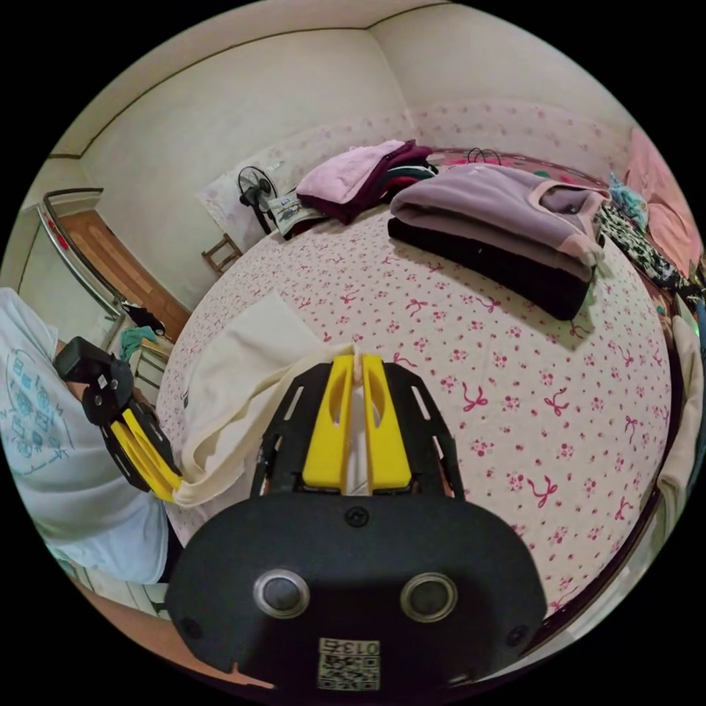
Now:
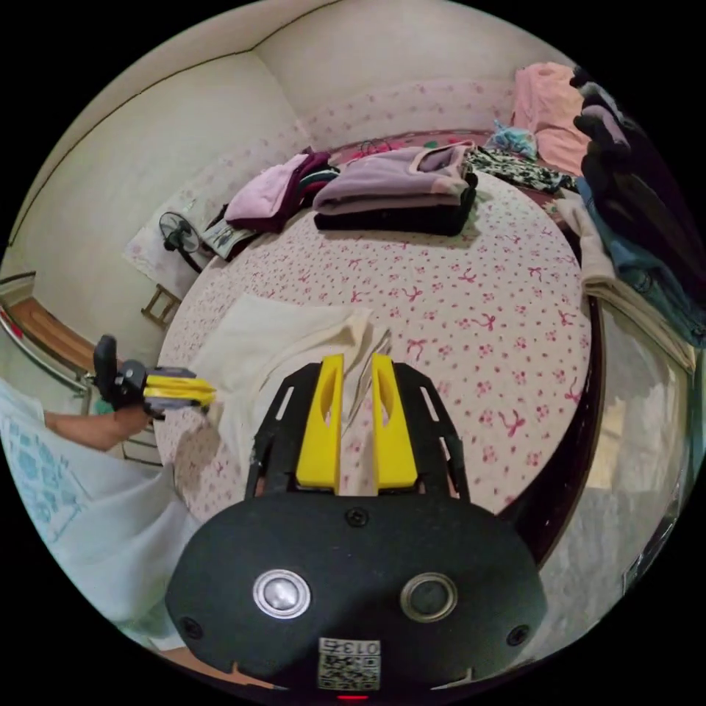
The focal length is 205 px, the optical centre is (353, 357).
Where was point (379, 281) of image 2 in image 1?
[436, 352]
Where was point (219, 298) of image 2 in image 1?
[260, 280]
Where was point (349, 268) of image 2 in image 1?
[406, 312]
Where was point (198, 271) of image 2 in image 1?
[265, 233]
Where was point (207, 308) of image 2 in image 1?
[247, 285]
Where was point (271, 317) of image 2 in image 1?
[290, 339]
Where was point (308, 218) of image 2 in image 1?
[384, 217]
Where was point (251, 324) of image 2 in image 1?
[269, 336]
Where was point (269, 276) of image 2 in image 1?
[315, 276]
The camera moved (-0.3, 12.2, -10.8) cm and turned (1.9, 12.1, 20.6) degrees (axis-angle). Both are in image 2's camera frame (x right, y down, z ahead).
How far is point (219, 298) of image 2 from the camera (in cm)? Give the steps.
Same point in image 1: (260, 280)
Lens distortion: too large to triangulate
Depth by eye: about 64.0 cm
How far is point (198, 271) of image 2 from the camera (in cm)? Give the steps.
Same point in image 1: (265, 233)
Lens distortion: too large to triangulate
Depth by eye: about 162.0 cm
